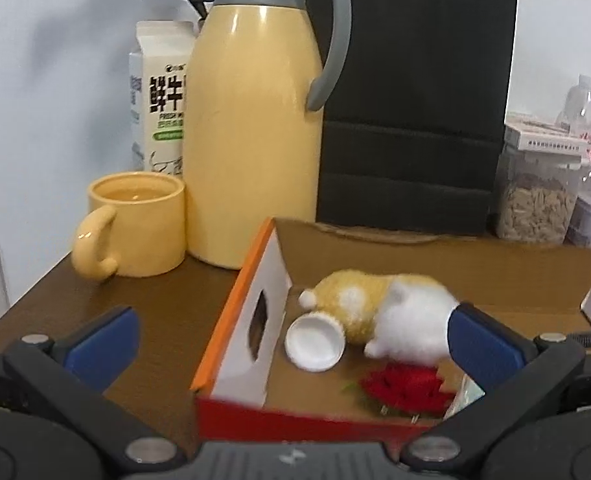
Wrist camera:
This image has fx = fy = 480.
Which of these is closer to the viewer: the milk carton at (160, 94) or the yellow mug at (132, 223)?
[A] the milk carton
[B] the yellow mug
B
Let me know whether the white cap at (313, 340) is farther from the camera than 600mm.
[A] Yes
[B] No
B
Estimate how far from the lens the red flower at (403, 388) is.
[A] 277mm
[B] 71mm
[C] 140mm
A
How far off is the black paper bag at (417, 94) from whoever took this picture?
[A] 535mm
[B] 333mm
A
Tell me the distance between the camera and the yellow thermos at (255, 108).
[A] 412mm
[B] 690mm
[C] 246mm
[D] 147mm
A
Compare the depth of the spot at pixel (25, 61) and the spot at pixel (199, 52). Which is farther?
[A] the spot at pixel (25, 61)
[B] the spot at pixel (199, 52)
A
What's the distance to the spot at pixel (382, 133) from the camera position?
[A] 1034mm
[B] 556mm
B
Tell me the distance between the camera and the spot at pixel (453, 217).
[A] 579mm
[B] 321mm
A
